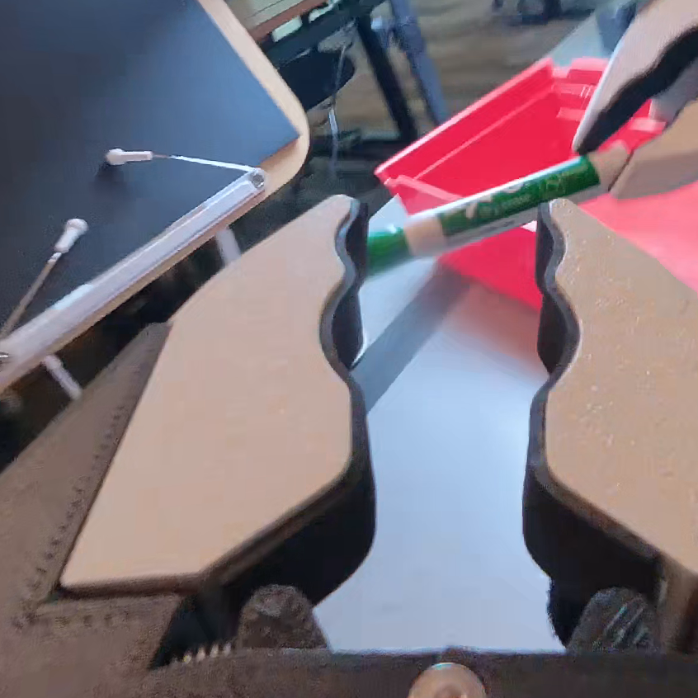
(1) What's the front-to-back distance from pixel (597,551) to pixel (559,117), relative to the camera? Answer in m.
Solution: 0.53 m
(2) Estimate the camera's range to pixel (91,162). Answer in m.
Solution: 0.44 m
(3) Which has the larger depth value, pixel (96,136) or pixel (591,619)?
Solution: pixel (96,136)
